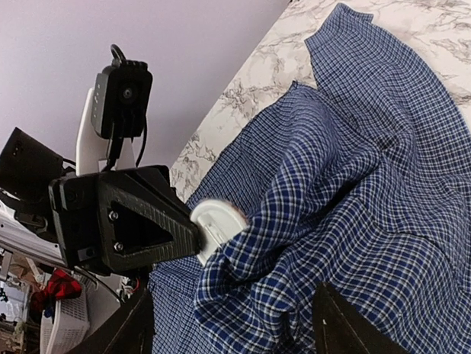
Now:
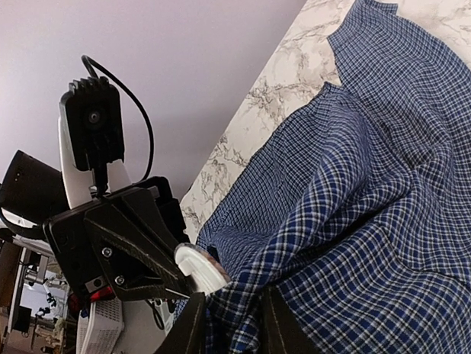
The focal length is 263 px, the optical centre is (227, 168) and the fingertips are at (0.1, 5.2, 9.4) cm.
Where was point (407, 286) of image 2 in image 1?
[385, 246]
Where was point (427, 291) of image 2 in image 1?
[403, 248]
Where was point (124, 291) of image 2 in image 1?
[121, 258]
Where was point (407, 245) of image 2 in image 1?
[380, 213]
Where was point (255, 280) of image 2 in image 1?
[266, 225]
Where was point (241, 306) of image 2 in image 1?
[255, 248]
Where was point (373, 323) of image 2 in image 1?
[362, 279]
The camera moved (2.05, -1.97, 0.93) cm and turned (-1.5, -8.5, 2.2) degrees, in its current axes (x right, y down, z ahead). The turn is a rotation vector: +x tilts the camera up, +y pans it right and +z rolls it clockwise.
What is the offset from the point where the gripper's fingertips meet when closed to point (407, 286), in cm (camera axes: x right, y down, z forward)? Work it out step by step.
Same point in image 1: (385, 246)
Lens distortion: too large to triangulate
Depth by eye ≈ 11.1 cm
Right of the camera ≈ 9.9 cm
Down from the camera ≈ 6.5 cm
Offset = (right, down, depth) - fingertips = (9.9, 6.5, 11.1) - (0.1, 5.2, 9.4) = (9.8, 1.3, 1.7) cm
Between the fingers? no
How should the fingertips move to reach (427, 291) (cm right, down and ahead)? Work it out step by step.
Same point in image 1: (403, 248)
Lens distortion: too large to triangulate
Depth by eye ≈ 10.3 cm
Right of the camera ≈ 10.9 cm
Down from the camera ≈ 6.6 cm
Offset = (right, down, depth) - fingertips = (10.9, 6.6, 10.3) - (0.1, 5.2, 9.4) = (10.8, 1.4, 0.9) cm
Between the fingers? no
